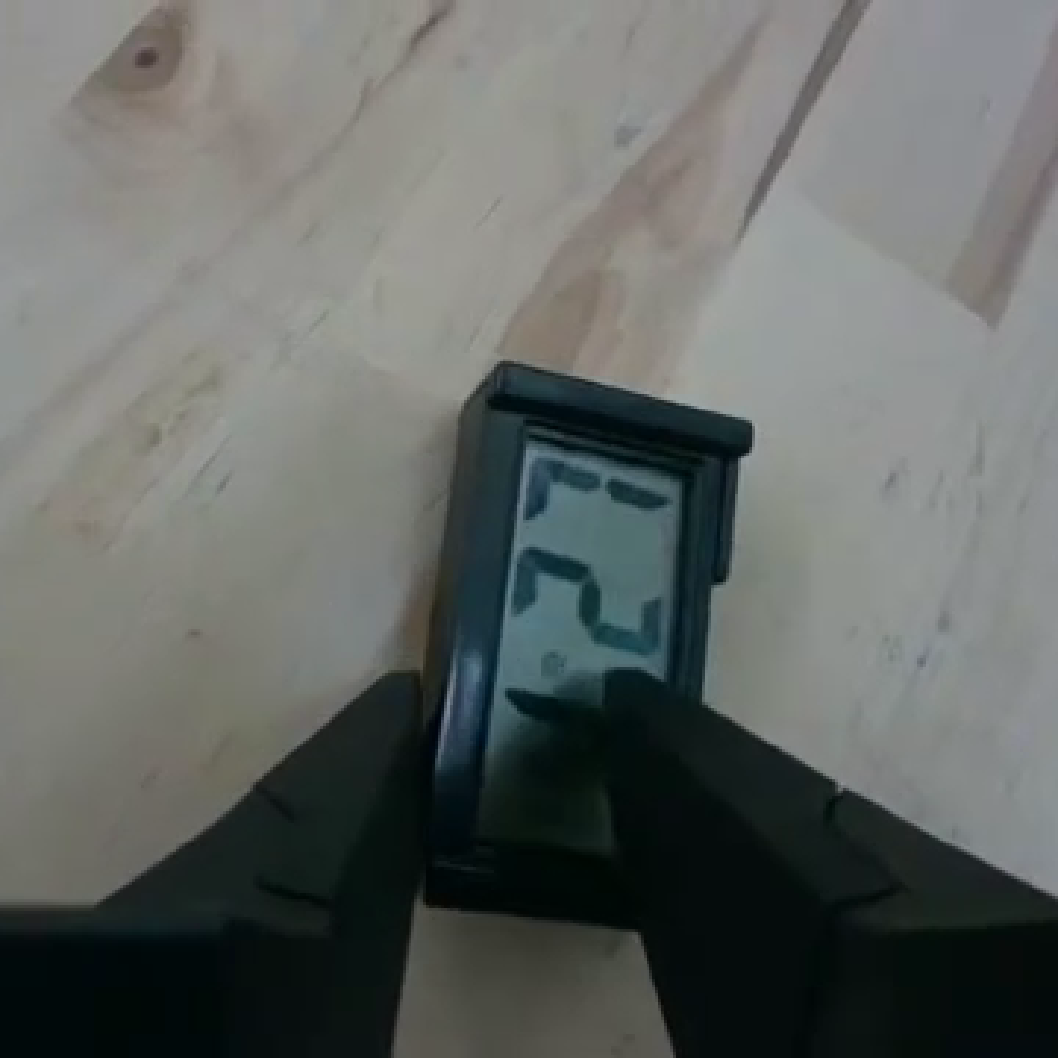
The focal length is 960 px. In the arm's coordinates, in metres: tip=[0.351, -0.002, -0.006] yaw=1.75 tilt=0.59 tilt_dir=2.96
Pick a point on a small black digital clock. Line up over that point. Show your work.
Small black digital clock: pixel (595, 601)
Spot straight below the gripper: (519, 703)
Offset right in the image ≈ 0.009 m
Offset up in the image ≈ 0.012 m
Image right, in the arm's axes = (cos(yaw), sin(yaw)) = (cos(1.75), sin(1.75)) = (-0.178, 0.984)
Image up, in the arm's axes = (-sin(yaw), cos(yaw)) = (-0.984, -0.178)
Move = offset right × image right + offset up × image up = 0.009 × (-0.178, 0.984) + 0.012 × (-0.984, -0.178) = (-0.013, 0.007) m
Goal = tip + move = (0.351, -0.002) + (-0.013, 0.007) = (0.338, 0.005) m
Distance to move = √((-0.013)² + 0.007²) = 0.015 m
Lined up before the move (within 0.02 m)? 0.015 < 0.02, so yes
